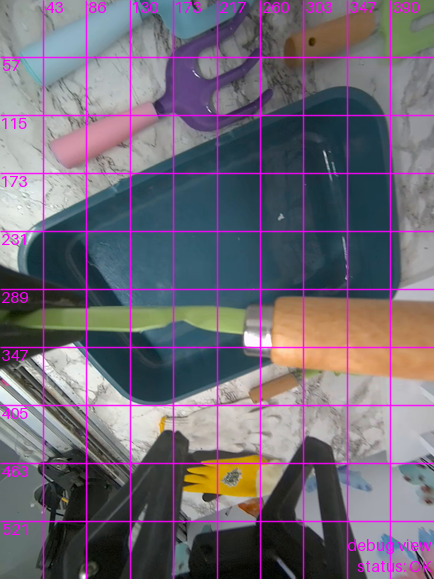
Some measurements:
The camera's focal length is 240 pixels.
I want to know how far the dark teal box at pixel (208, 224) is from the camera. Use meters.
~0.307 metres

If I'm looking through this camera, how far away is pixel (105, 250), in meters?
~0.300 metres

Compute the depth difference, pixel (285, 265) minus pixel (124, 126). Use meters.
~0.088 metres

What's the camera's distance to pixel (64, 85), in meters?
~0.249 metres

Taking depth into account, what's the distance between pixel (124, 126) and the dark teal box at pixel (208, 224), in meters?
~0.122 metres

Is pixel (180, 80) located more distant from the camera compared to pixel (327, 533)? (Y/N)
Y

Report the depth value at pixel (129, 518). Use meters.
~0.093 metres

